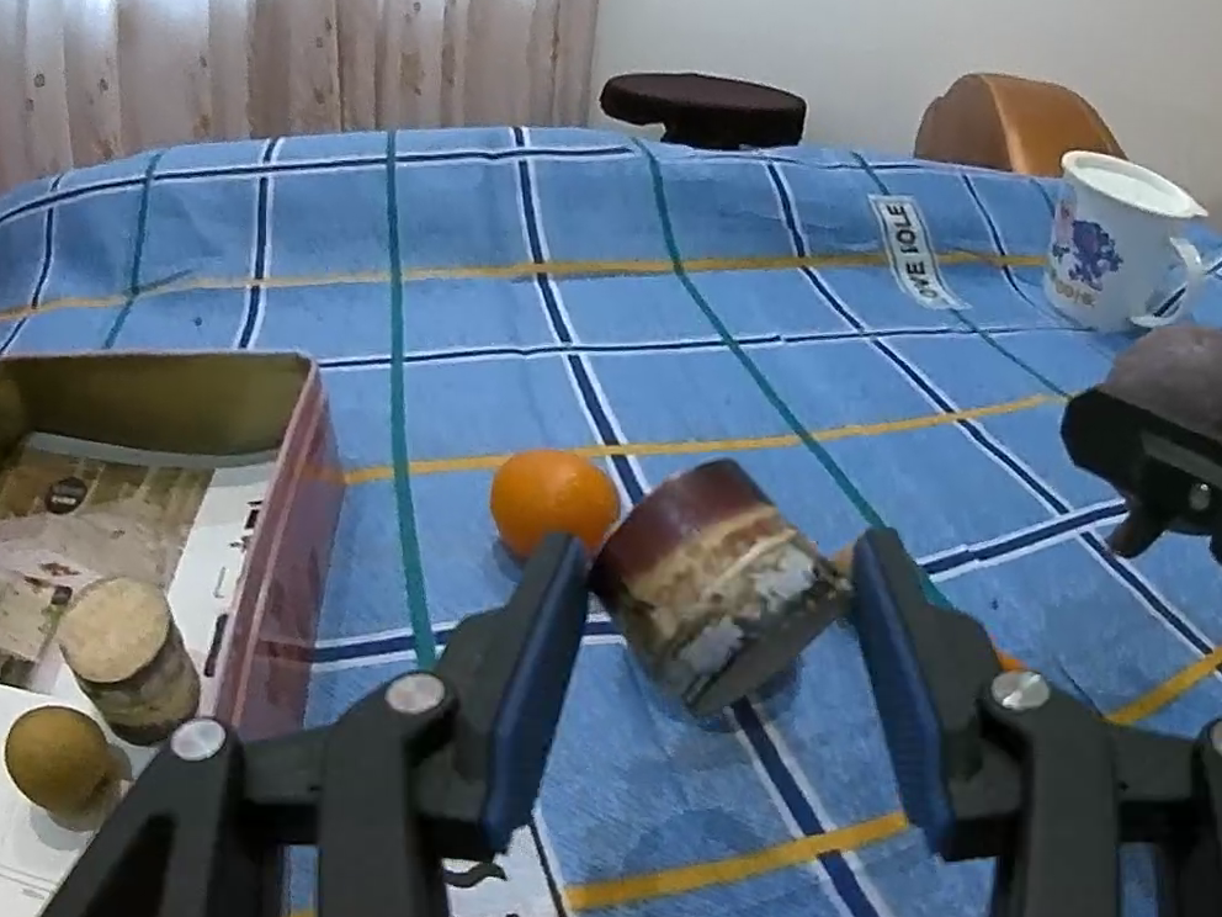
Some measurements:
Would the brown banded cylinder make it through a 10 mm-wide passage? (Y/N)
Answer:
N.
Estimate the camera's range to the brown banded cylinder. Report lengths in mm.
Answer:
Around 104 mm.
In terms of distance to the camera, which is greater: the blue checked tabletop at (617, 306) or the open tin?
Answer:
The blue checked tabletop.
